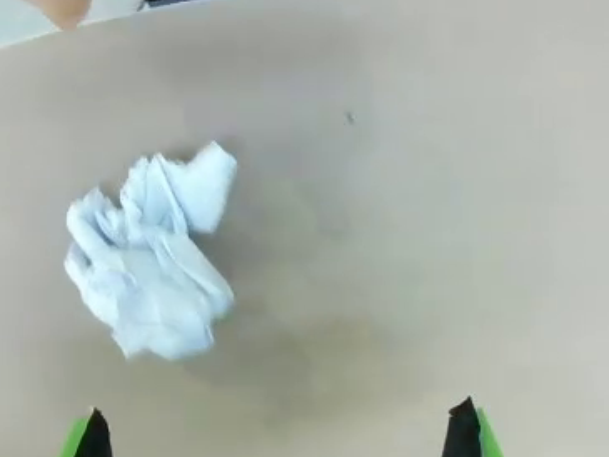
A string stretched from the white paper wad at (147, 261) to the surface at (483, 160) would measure 0.12 m.
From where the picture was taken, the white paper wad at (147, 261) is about 0.16 m away.
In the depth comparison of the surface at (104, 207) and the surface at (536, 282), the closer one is the surface at (104, 207).
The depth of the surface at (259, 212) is 0.19 m.
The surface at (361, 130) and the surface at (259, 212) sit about 0.04 m from each other.
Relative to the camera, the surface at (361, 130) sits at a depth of 0.20 m.
